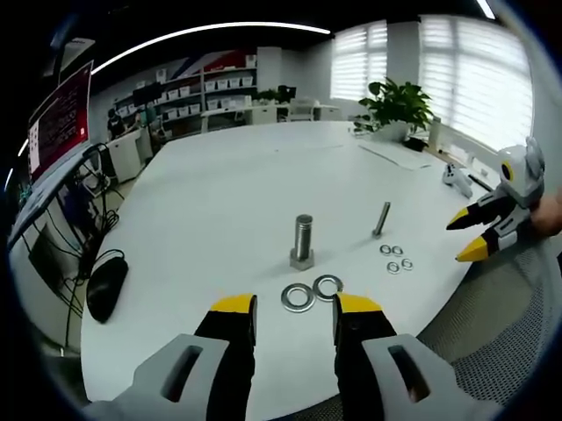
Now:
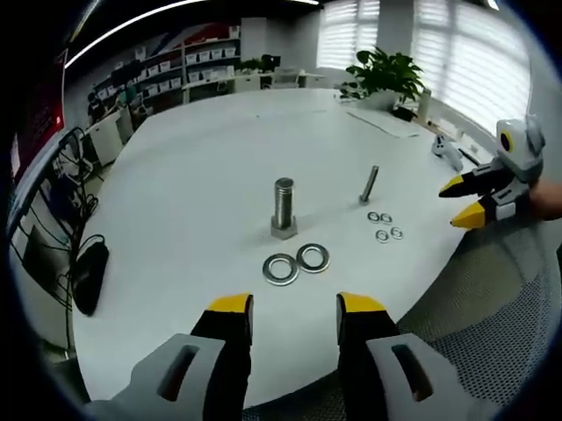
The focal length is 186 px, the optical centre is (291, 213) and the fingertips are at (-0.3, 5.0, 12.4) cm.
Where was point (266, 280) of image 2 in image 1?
[284, 307]
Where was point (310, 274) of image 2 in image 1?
[325, 303]
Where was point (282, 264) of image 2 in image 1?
[299, 293]
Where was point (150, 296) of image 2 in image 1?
[167, 313]
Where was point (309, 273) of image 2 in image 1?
[324, 301]
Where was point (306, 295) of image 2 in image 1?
[320, 320]
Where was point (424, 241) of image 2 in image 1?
[432, 271]
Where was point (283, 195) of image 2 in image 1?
[302, 230]
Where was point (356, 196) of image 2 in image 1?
[370, 230]
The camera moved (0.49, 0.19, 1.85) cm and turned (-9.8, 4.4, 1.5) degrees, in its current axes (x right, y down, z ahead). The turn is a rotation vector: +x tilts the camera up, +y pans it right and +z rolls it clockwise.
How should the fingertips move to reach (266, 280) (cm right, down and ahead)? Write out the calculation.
Match in image 1: (284, 307)
Lens distortion: small
With the camera's turn undone = (284, 307) rotated by (9.8, -4.4, -1.5) degrees = (272, 271)
Shift in y = 271 - 280 = -9 px, too small to triangulate
Estimated depth: about 17.4 cm
Right of the camera: about -2.5 cm
Down from the camera: about 6.6 cm
From the fingertips = (right, down, depth) - fingertips = (-2.5, 6.6, 17.4) - (-0.3, 5.0, 12.4) = (-2.2, 1.6, 5.0) cm
Between the fingers? no
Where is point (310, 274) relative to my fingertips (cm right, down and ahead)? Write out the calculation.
Match in image 1: (325, 303)
Lens distortion: small
With the camera's turn undone = (325, 303) rotated by (9.8, -4.4, -1.5) degrees = (310, 265)
Shift in y = 265 - 274 = -9 px, too small to triangulate
Estimated depth: about 18.0 cm
Right of the camera: about 1.9 cm
Down from the camera: about 6.2 cm
From the fingertips = (right, down, depth) - fingertips = (1.9, 6.2, 18.0) - (-0.3, 5.0, 12.4) = (2.2, 1.2, 5.6) cm
Between the fingers? no
